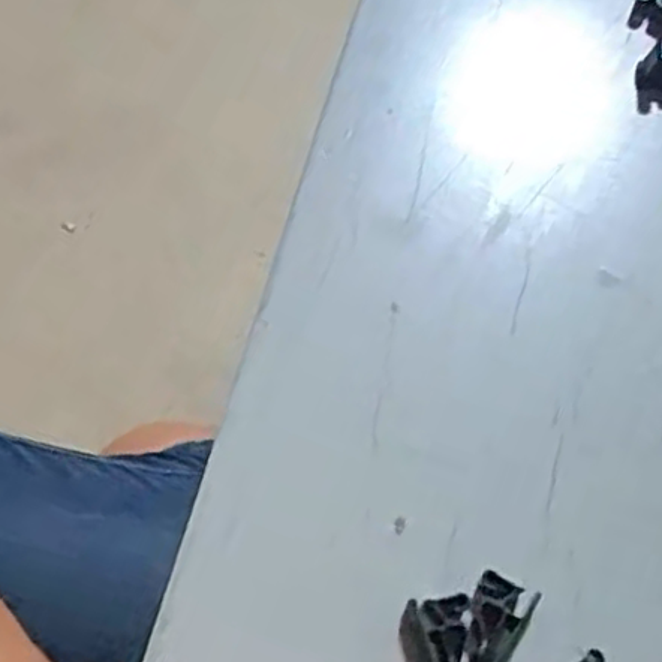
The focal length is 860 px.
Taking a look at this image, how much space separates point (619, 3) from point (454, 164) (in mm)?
96

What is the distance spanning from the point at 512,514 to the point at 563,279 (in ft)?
0.245

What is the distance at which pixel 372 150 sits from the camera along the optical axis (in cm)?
28.8

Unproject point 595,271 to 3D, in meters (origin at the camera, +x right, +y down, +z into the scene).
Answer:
(0.084, -0.019, 0.272)

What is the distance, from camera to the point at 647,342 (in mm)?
265

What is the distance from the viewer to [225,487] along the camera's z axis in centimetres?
25.3

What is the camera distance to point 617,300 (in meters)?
0.271

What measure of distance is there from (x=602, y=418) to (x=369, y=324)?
0.075 metres

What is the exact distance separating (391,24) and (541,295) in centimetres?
11.6

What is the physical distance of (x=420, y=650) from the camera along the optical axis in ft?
0.737

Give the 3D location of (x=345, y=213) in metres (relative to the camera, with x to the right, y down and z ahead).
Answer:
(0.005, -0.039, 0.280)

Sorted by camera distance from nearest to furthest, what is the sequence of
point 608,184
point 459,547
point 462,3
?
1. point 459,547
2. point 608,184
3. point 462,3

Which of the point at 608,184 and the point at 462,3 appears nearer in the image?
the point at 608,184

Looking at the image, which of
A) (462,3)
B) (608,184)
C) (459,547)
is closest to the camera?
(459,547)

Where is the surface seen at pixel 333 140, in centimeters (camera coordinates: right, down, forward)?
(0.1, -6.5, 28.6)

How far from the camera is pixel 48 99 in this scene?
3.261 feet

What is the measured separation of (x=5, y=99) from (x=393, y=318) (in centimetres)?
87.9

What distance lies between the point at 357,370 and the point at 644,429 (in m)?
0.087

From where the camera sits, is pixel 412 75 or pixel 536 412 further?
pixel 412 75

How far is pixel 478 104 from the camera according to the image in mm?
298

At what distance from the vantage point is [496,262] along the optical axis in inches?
10.78

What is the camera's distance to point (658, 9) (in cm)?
30.4

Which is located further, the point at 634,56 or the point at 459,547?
the point at 634,56
